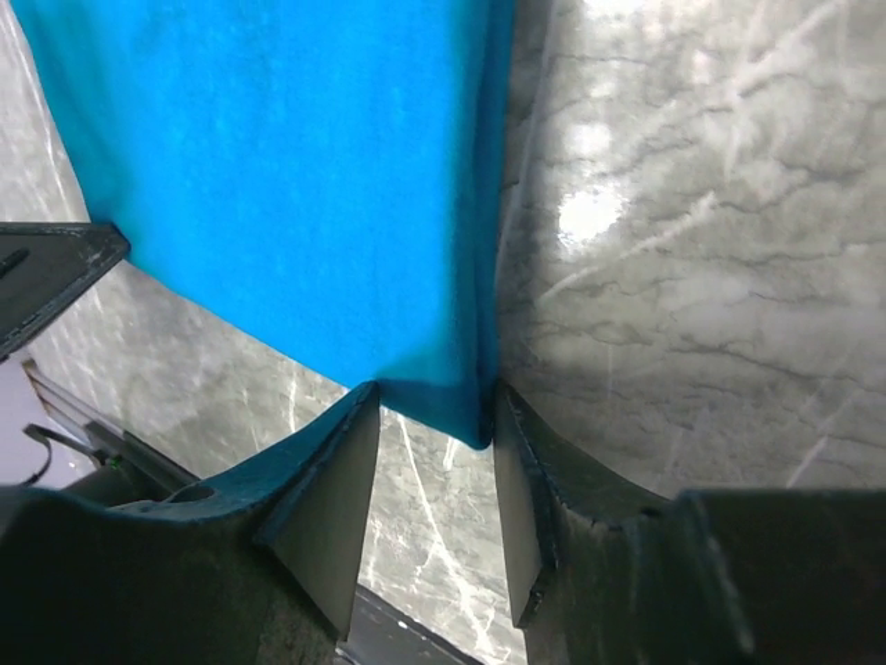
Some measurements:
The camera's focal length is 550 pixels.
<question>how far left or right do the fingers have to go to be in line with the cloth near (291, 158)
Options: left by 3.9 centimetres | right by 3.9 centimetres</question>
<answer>left by 3.9 centimetres</answer>
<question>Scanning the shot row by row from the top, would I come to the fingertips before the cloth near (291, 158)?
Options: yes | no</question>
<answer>no</answer>
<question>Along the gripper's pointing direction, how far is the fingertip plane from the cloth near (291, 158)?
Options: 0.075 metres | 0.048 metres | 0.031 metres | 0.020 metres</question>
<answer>0.048 metres</answer>
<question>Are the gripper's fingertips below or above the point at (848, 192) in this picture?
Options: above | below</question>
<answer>below</answer>
